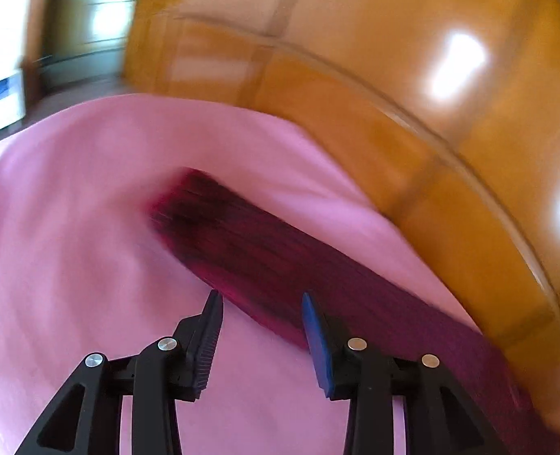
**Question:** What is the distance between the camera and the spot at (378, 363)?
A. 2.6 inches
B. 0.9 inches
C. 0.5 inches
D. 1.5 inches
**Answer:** A

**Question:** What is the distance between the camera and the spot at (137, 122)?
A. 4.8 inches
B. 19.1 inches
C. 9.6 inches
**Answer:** C

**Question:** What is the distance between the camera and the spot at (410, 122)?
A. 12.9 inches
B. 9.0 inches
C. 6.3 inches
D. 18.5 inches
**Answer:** A

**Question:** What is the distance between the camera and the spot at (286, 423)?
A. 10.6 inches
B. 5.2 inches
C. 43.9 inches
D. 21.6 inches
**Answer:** B

